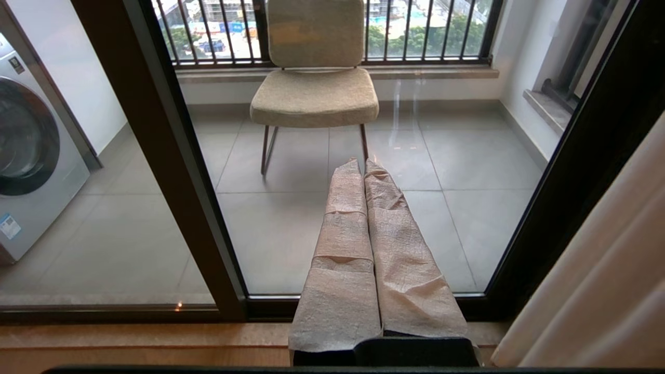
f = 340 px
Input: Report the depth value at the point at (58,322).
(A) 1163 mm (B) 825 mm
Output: A
